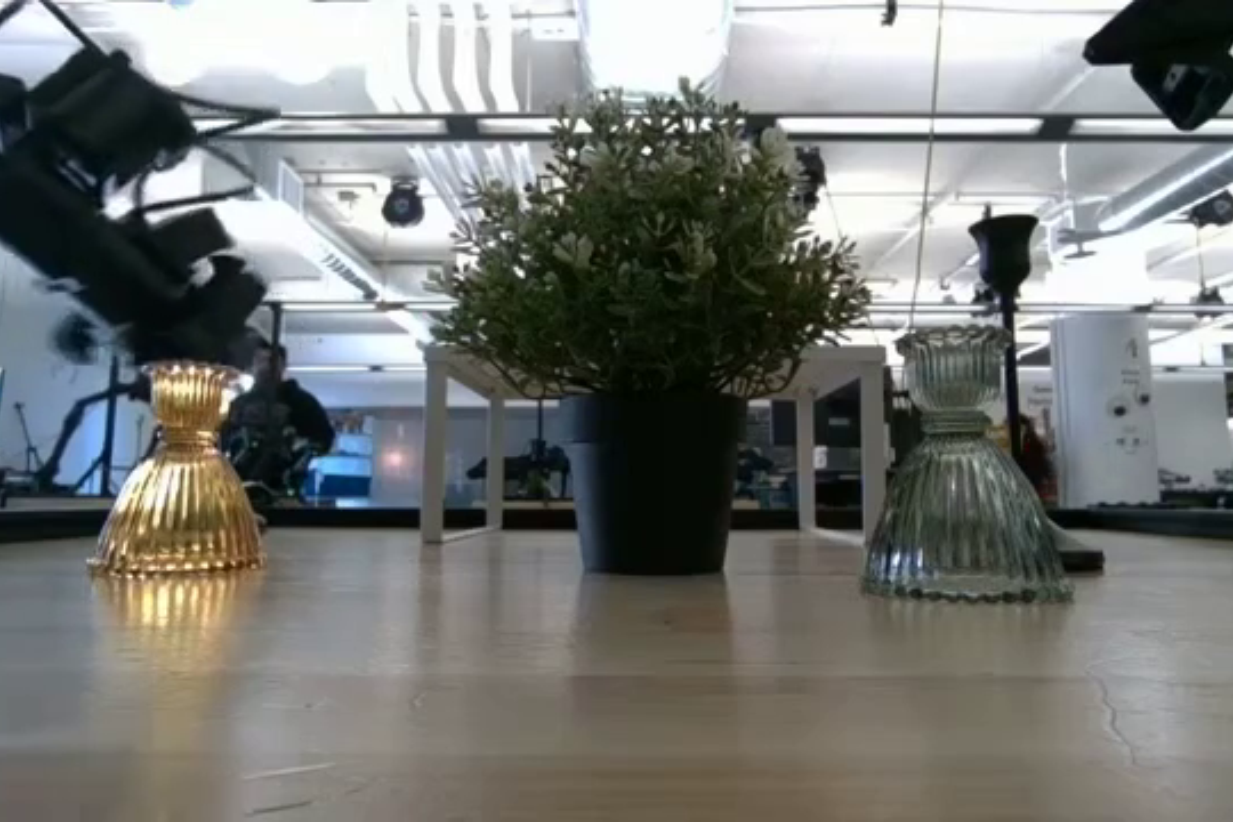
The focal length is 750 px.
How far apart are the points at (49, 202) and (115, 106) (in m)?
0.072
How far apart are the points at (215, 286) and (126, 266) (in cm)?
6.0
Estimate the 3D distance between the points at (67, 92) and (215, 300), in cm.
15.1
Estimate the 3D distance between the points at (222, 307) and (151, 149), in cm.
11.9
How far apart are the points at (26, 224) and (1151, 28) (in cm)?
64.2
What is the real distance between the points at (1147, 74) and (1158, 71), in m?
0.007
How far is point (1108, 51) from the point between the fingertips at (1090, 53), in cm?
1.0
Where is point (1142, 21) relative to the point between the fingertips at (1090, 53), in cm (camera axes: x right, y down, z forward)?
1.9, -1.0, -1.6
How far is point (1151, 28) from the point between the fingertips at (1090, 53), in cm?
2.9
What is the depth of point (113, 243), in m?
0.468
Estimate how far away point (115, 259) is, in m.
0.469
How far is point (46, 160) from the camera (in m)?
0.440
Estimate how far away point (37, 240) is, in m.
0.440
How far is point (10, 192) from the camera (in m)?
0.423
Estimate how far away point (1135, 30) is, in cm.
40.7
